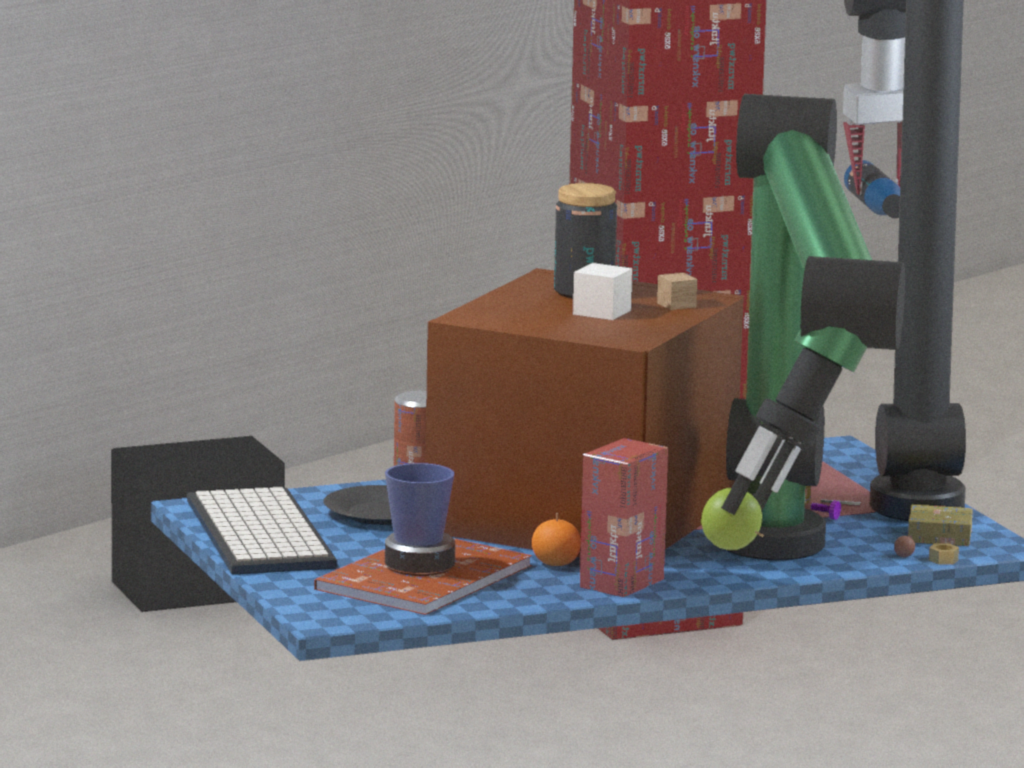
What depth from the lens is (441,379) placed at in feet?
17.233

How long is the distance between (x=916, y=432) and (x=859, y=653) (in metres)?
2.160

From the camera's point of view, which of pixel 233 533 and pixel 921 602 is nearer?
pixel 233 533

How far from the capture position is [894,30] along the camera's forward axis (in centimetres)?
560.8

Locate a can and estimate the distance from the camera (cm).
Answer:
(420,557), 509.3 cm

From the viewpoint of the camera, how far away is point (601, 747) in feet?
23.020

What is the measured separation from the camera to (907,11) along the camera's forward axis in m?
5.318

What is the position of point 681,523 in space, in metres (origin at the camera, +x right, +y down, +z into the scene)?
(0.210, 0.173, 5.304)

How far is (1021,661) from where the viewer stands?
747.9 cm

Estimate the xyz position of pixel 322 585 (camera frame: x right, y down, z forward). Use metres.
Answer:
(-0.225, 0.240, 5.082)

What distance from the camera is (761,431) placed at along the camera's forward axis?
4.872 m

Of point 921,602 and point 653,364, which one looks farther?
point 921,602

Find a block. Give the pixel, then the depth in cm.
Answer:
(602, 291), 526.9 cm

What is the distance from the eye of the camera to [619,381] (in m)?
5.148

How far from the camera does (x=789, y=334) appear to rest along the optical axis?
204.06 inches

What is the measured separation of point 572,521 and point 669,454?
0.145 m

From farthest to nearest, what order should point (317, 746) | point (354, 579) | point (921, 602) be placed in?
1. point (921, 602)
2. point (317, 746)
3. point (354, 579)

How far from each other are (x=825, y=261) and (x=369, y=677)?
101.47 inches

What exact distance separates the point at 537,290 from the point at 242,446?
240.4cm
